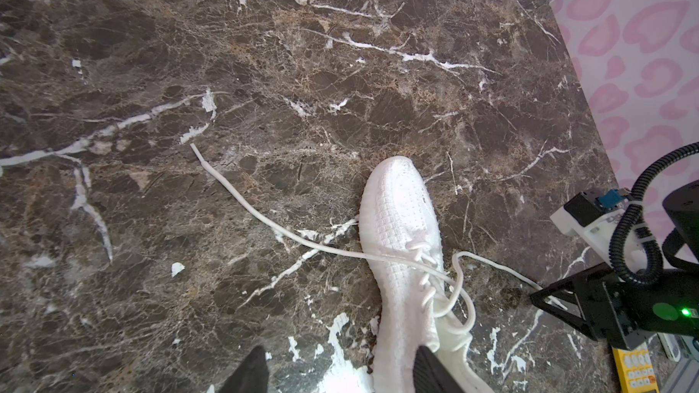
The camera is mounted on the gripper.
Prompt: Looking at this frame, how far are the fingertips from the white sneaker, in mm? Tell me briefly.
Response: Distance is 166 millimetres.

